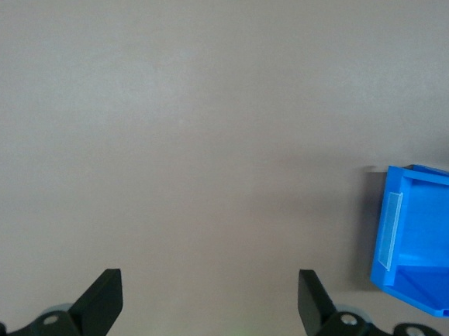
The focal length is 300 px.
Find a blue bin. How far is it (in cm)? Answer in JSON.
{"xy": [424, 258], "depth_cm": 63.9}
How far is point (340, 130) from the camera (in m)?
0.59
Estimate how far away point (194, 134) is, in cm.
60.1
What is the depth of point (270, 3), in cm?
55.2
